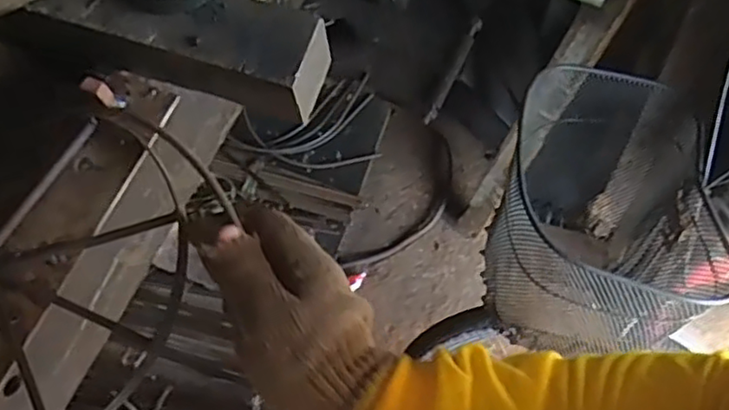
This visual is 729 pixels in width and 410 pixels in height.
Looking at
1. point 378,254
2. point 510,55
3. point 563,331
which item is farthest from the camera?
point 378,254

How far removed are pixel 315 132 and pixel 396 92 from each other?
159 millimetres

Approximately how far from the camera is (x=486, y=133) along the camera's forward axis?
1366mm

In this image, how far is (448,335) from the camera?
0.940 meters

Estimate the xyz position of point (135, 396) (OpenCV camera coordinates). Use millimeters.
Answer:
(-298, 252, 873)

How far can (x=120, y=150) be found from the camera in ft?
1.367

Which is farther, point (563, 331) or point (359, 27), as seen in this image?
point (359, 27)

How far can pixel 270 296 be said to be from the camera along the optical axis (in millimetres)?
333

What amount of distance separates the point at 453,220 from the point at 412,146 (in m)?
0.176

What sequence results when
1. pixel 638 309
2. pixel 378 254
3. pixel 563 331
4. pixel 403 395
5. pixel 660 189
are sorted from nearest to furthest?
pixel 403 395
pixel 638 309
pixel 563 331
pixel 660 189
pixel 378 254

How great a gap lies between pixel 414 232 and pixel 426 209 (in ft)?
0.180

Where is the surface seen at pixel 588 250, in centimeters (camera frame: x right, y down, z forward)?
(31.5, 6.4, 90.7)

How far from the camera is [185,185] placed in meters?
0.579

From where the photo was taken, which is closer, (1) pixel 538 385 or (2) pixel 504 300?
(1) pixel 538 385

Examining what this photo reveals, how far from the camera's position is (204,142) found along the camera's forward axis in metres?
0.586

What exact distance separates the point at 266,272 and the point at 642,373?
0.657 ft

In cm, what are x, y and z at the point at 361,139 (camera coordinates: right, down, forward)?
(-0.3, -9.9, 103.3)

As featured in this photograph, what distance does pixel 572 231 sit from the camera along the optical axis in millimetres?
924

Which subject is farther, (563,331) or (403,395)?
(563,331)

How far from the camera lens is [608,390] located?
12.69 inches

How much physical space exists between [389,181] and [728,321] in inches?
29.09

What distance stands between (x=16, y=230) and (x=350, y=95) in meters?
0.697

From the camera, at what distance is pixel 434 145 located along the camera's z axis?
1374mm
